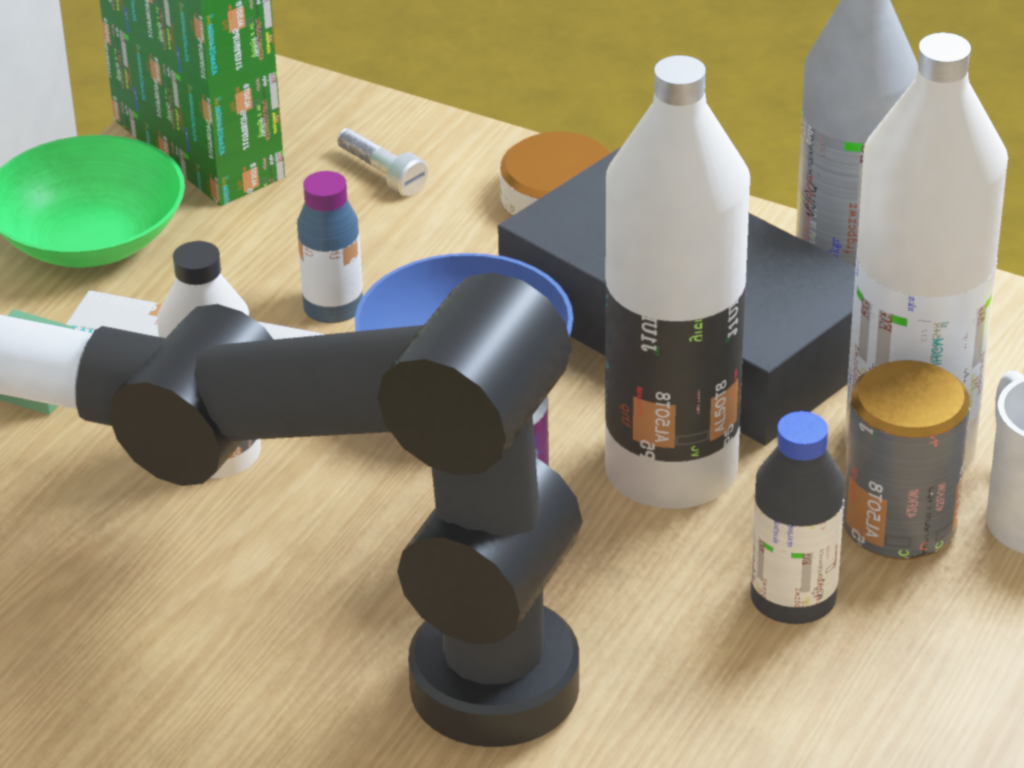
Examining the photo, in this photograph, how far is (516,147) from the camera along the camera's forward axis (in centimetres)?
221.0

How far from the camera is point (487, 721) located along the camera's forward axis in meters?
1.767

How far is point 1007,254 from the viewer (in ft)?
11.662

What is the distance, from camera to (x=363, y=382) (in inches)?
66.71

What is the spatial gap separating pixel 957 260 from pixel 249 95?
1.925 feet

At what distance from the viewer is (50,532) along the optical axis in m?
1.942

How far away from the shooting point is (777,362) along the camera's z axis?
1.963m

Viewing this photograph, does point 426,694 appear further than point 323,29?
No

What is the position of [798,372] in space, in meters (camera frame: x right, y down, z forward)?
(0.190, -0.008, 1.985)

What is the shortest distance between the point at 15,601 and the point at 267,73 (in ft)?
1.585

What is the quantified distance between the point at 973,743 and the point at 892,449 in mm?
190

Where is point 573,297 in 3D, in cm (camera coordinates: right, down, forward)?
(4.2, -6.0, 206.5)

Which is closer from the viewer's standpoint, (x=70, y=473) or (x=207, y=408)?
(x=207, y=408)

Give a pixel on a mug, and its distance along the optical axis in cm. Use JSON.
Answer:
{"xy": [1008, 464], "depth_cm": 187.8}

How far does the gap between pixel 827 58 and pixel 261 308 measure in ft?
1.446

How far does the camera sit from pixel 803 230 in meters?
2.079

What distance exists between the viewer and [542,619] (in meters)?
1.781

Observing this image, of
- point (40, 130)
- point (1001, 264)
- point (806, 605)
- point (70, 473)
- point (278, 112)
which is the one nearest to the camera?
point (806, 605)
